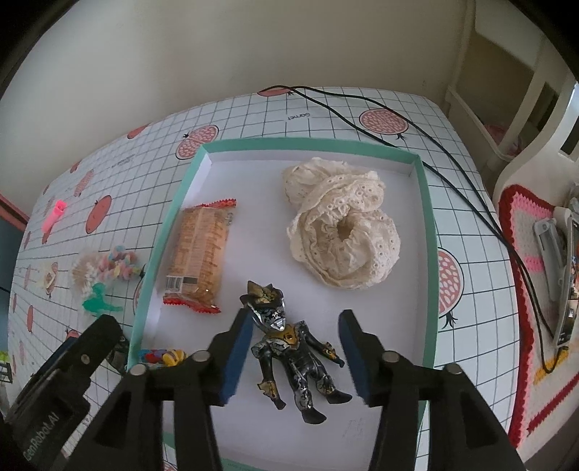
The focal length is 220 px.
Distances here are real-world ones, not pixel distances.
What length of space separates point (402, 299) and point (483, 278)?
101 mm

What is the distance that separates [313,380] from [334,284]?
0.072 meters

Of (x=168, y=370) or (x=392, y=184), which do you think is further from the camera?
(x=392, y=184)

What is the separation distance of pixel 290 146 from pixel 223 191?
86 mm

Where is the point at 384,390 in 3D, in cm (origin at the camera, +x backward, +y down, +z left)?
(-5.6, 4.4, -2.9)

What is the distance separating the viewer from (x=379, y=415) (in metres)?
0.131

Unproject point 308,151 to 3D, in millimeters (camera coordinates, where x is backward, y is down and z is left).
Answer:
(-221, -107, -16)

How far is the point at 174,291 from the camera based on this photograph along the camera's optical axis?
0.161m

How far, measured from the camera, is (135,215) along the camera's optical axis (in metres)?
0.252

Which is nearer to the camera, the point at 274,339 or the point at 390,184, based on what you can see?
the point at 274,339

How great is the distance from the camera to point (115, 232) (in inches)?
9.69

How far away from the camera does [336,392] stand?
5.12 inches

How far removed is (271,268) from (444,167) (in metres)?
0.242

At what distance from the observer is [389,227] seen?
6.27 inches

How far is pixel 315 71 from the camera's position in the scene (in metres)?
0.328

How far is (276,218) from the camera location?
20.5cm

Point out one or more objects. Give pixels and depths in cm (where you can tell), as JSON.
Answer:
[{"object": "black cable", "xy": [452, 156]}, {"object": "snack pack", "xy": [199, 250], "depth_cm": 17.6}, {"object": "teal-rimmed white tray", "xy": [308, 144], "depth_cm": 21.5}, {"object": "cream lace cloth", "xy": [344, 232]}]
